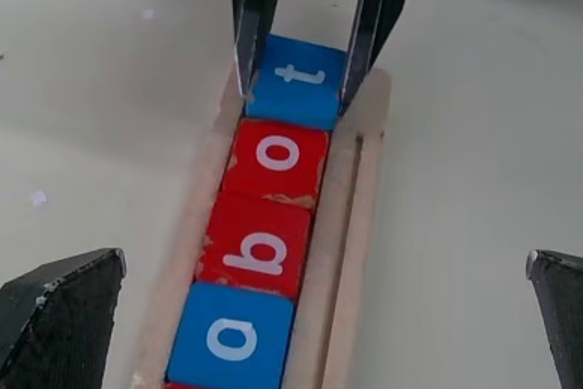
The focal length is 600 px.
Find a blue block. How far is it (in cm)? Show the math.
Location: (232, 341)
Edges: (178, 329), (286, 351)
Apparent span = √((286 − 178)² + (351 − 329)²) = 110 px
Actual span ≈ 3.1 cm
Distance from the camera = focal length × actual span / apparent span = 600 × 3.1 / 110 = 16.9 cm
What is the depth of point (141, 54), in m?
0.230
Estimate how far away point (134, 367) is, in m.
0.167
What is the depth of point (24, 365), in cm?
6.6
